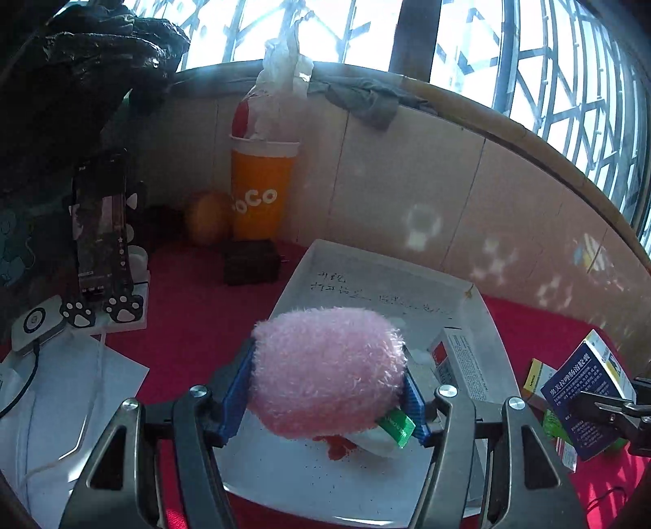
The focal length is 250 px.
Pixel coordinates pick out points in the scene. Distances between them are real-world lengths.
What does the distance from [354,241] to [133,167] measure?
1.431 ft

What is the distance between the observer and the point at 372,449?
0.470ft

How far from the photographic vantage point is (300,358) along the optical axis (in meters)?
0.09

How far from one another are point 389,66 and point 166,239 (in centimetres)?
50.2

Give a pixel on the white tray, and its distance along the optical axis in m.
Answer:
(365,268), 0.347 m

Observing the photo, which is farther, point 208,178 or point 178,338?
point 208,178

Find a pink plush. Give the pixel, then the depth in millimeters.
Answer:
[328,368], 84 millimeters

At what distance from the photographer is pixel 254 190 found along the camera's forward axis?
0.27 m

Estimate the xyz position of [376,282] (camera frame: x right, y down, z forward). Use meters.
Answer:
(0.077, 0.010, 0.348)

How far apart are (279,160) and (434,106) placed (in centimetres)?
24.2

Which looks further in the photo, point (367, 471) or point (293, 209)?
point (293, 209)

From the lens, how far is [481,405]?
6.6 centimetres

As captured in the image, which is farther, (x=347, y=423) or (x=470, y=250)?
(x=470, y=250)

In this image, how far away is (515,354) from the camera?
0.27 m

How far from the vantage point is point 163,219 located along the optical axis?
0.36 metres

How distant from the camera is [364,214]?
0.36 metres

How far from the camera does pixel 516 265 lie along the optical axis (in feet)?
1.15

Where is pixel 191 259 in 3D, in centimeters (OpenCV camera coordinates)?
(-18.3, -2.2, 31.6)

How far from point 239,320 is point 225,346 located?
0.04 meters
